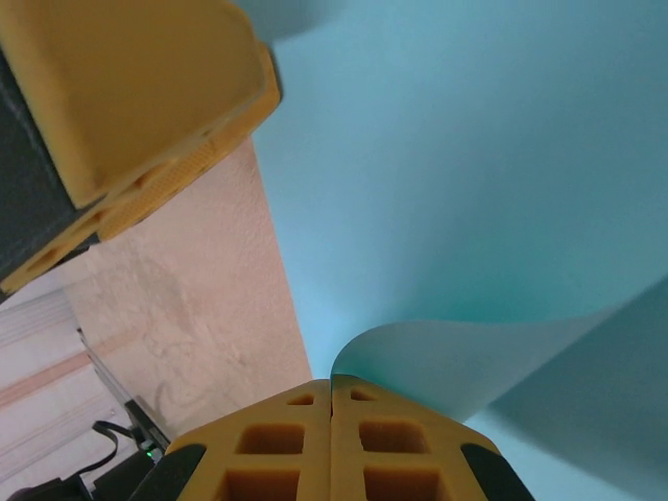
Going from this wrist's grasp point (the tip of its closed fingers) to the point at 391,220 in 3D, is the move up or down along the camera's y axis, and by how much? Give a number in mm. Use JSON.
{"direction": "up", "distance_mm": 39}

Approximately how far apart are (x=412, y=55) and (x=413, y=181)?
0.021m

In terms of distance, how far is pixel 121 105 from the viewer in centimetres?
5.8

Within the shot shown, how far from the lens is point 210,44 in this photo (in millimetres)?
68

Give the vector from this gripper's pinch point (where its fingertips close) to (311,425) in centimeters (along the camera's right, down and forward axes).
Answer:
(-0.4, -0.4, -2.4)

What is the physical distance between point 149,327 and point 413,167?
26.0 centimetres

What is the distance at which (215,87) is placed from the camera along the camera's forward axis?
68mm

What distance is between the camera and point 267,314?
0.148m

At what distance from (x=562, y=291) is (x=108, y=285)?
0.346 m

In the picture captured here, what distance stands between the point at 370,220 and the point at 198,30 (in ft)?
0.151

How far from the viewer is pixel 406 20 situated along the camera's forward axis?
0.209 feet

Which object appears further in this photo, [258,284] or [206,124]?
[258,284]

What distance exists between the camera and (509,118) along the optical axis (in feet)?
0.192

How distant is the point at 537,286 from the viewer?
6.6 centimetres

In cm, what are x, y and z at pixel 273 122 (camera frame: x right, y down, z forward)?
(-1.4, -3.1, 10.0)

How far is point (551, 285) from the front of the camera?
6.4cm

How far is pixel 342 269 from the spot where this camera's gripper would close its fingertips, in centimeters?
2.9

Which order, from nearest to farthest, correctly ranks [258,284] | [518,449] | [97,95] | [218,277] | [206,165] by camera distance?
[97,95], [518,449], [206,165], [258,284], [218,277]

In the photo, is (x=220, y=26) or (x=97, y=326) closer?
(x=220, y=26)

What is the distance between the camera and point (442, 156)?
6.9 cm

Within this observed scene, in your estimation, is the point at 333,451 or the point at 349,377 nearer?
the point at 333,451

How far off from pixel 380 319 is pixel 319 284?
0.064ft

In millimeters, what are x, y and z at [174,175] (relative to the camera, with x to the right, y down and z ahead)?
(-39, -18, 101)

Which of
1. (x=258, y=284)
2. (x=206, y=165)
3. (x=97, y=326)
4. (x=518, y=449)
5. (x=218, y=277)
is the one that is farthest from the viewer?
(x=97, y=326)

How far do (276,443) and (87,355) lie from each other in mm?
692

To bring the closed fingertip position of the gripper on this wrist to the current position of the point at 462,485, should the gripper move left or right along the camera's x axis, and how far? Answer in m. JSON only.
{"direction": "right", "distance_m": 0.017}

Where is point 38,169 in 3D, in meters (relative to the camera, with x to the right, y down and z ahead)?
(-0.040, -0.011, 0.056)
